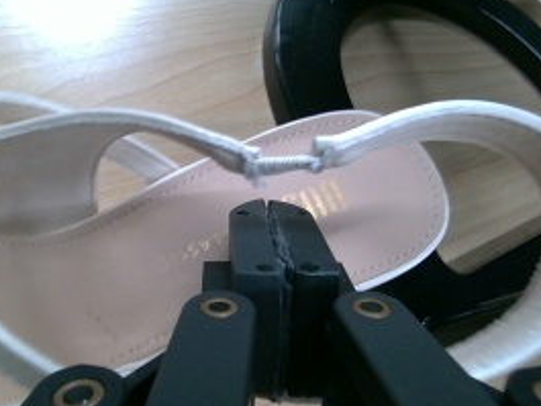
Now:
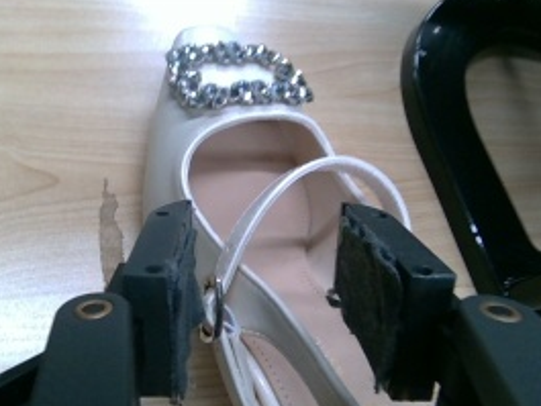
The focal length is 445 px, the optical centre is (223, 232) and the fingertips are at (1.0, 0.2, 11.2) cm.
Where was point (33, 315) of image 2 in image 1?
out of view
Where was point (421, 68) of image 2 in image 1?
[283, 51]
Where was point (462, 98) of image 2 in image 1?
[340, 80]
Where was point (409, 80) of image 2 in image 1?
[272, 69]
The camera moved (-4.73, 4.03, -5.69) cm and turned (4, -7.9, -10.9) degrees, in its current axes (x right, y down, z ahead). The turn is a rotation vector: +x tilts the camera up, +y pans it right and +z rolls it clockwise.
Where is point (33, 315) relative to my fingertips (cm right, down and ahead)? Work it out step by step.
Same point in image 1: out of view, so can't triangulate
Depth by eye: about 15.8 cm
Right of the camera = (x - centre x) * depth / focal length = (33 - 223) * 15.8 / 445 = -6.7 cm
Down from the camera = (y - centre y) * depth / focal length = (315 - 232) * 15.8 / 445 = 2.9 cm
From the fingertips = (right, down, depth) - fingertips = (-6.7, 2.9, 15.8) - (1.0, 0.2, 11.2) = (-7.7, 2.7, 4.6) cm
If I closed now, would that point be between the fingertips? no
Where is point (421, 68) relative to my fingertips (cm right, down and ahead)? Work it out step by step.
Same point in image 1: (283, 51)
Lens distortion: small
Corrected for the turn = (283, 51) rotated by (-4, 7.9, 10.9) degrees = (375, 101)
Parallax in x = 375 - 421 = -46 px
Pixels from centre = 375 - 223 = 152 px
Depth = (focal length * move right - pixels from centre * move ahead) / parallax = (445 * (-4.73) - 152 * (-5.69)) / (-46) = (-2104.85 - (-864.88)) / (-46) = -1239.97 / (-46) = 27.0 cm
Right of the camera: about 12.2 cm
Down from the camera: about -10.1 cm
From the fingertips = (right, down, depth) - fingertips = (12.2, -10.1, 27.0) - (1.0, 0.2, 11.2) = (11.2, -10.3, 15.8) cm
If I closed now, would that point be between the fingertips? no
